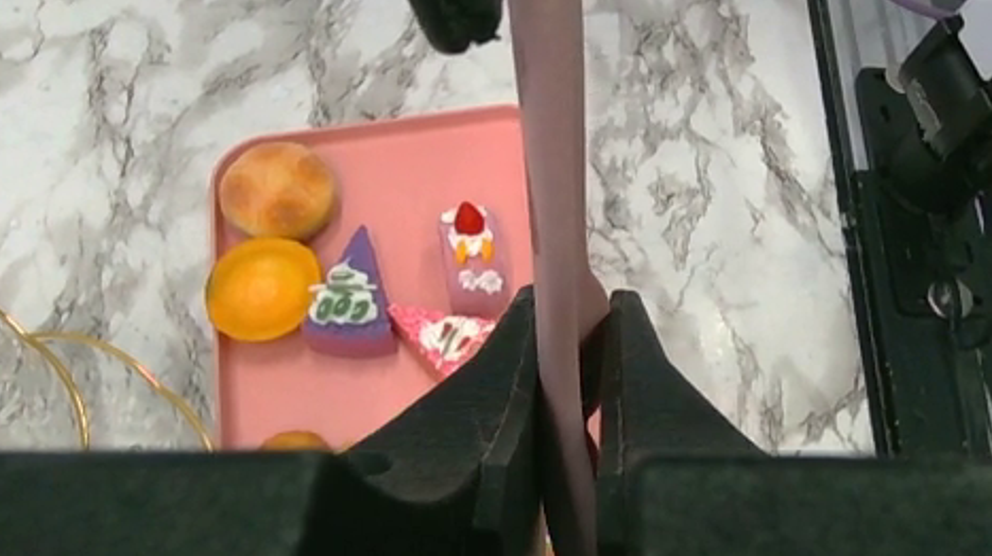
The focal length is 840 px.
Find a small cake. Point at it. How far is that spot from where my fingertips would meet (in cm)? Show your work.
Where the fingertips would meet: pixel (583, 311), depth ≈ 14.9 cm
Small cake: pixel (277, 194), depth ≈ 48.6 cm
Ahead = object depth - fingertip depth = 48.6 - 14.9 = 33.7 cm
Right of the fingertips ≈ -19.4 cm
Down from the fingertips ≈ -2.6 cm
Straight-line distance = √(ahead² + right² + down²) = √(33.7² + (-19.4)² + (-2.6)²) = 39.0 cm
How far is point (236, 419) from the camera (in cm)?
45.6
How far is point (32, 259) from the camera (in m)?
0.488
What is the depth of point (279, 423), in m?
0.458
